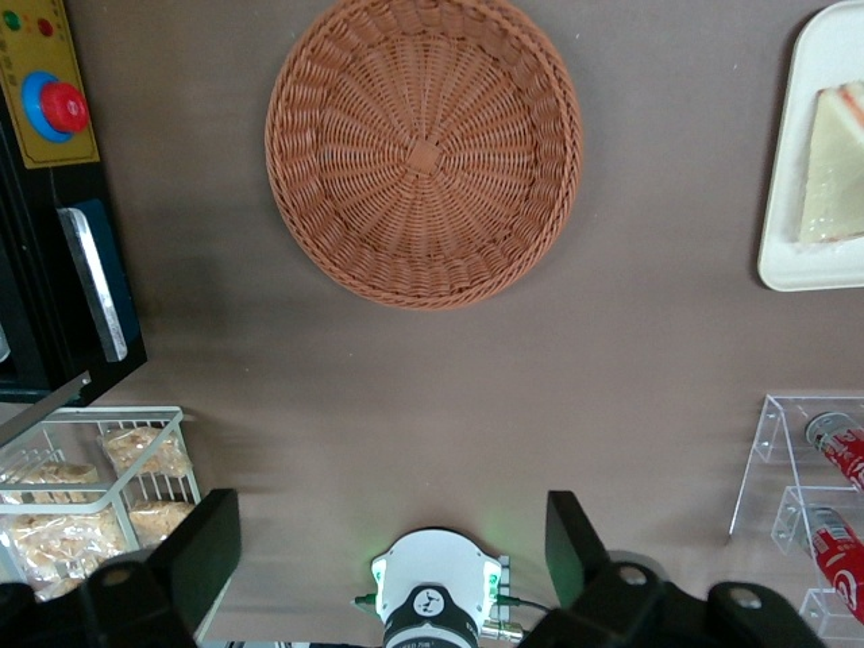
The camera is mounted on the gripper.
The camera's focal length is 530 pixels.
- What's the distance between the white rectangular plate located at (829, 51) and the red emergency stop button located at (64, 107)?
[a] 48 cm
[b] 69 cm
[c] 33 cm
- b
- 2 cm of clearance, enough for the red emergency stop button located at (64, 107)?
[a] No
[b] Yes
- a
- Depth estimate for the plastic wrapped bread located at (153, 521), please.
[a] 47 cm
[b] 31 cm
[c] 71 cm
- c
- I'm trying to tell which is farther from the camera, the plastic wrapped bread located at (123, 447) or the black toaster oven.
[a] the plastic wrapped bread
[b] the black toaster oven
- a
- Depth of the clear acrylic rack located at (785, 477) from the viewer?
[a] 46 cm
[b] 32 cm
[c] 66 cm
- c
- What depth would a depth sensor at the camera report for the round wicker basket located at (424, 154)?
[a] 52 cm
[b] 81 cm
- a
